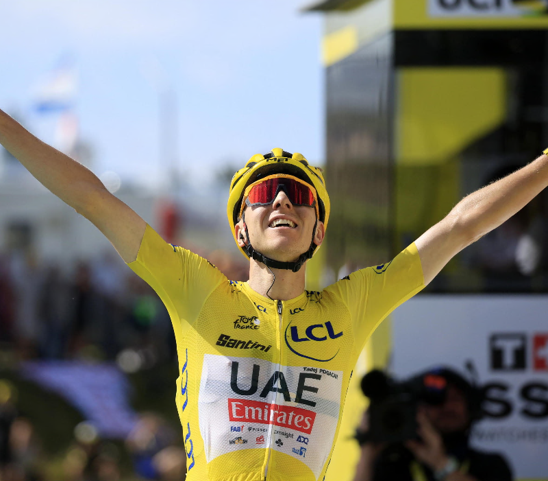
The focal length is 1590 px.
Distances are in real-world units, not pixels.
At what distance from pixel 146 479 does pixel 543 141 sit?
256 inches

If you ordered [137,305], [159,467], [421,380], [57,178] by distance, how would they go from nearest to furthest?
[57,178], [421,380], [159,467], [137,305]

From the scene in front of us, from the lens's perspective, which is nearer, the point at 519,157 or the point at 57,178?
the point at 57,178

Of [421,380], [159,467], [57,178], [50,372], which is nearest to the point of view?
[57,178]

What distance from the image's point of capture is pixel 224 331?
5965mm

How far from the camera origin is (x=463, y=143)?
10.7 metres

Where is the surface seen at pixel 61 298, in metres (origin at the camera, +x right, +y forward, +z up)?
(-2.90, 21.64, -0.79)

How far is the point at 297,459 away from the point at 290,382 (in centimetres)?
28

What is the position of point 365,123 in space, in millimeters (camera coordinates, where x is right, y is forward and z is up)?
(647, 11219, 828)

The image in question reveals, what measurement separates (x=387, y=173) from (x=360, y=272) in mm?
4216

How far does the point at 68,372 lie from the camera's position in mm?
18641

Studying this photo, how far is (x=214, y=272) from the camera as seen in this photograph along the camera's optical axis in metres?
6.24

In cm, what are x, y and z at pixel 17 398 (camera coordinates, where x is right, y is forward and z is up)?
(-292, 1808, -180)

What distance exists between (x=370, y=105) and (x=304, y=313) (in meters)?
5.14

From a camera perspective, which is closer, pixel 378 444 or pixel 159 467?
pixel 378 444

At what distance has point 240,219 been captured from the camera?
644 centimetres

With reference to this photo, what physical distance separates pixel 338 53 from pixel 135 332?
11914 mm

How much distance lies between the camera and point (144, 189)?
5291cm

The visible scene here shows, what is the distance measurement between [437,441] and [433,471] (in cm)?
21

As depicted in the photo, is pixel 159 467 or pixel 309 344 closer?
pixel 309 344

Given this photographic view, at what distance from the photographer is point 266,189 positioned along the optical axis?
6.21 m

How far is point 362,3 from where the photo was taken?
1119cm

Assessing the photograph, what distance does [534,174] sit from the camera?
6.25m
